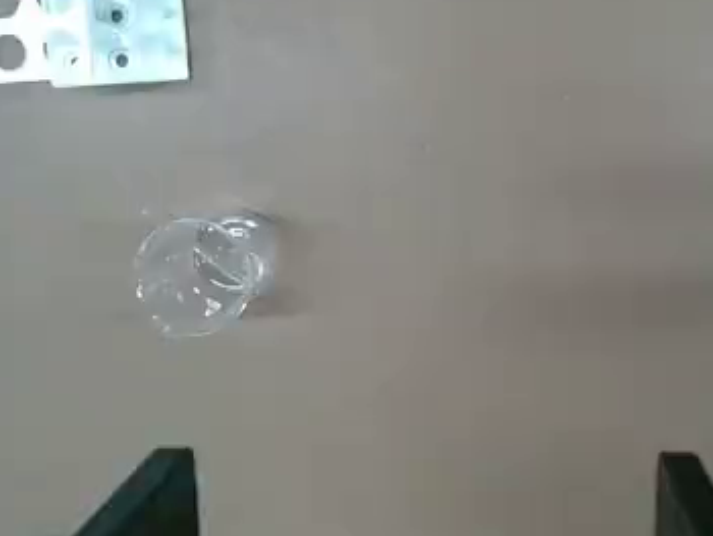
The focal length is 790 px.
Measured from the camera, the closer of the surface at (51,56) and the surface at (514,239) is the surface at (51,56).
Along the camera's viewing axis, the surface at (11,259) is 65.2 cm out.
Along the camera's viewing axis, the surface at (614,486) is 62.7 cm out.
